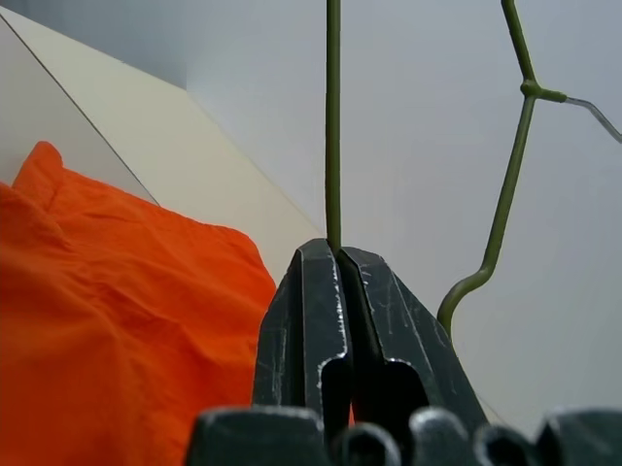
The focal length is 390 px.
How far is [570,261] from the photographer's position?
489mm

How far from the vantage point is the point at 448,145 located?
0.556m

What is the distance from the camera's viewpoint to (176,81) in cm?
82.6

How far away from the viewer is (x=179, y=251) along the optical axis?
1.049ft

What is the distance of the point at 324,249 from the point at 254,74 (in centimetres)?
69.8

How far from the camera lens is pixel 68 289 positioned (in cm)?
19.3

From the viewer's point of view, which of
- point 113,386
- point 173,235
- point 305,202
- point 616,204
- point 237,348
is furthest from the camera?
point 305,202

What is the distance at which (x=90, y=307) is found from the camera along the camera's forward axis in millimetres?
191

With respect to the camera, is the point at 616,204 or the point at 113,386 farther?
the point at 616,204

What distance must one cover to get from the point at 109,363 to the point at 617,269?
56.6 cm

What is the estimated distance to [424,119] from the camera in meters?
0.570

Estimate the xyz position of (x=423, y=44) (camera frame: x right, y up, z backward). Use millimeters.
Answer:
(174, 278, -563)

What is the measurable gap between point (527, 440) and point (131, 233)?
0.298 meters

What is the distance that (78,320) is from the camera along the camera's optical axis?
0.597 ft

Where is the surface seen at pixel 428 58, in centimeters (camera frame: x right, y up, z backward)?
(18.1, 25.5, -56.1)

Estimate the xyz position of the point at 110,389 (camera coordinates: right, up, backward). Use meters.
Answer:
(-0.086, -0.070, -0.167)

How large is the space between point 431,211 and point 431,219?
1.3 centimetres

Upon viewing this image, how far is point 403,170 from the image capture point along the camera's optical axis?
58.7 centimetres

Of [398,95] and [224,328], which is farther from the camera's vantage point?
[398,95]

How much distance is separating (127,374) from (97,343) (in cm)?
2.0

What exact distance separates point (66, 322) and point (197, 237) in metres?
0.192

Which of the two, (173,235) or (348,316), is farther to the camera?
(173,235)

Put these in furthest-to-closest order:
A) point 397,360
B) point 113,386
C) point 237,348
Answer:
point 237,348 → point 113,386 → point 397,360
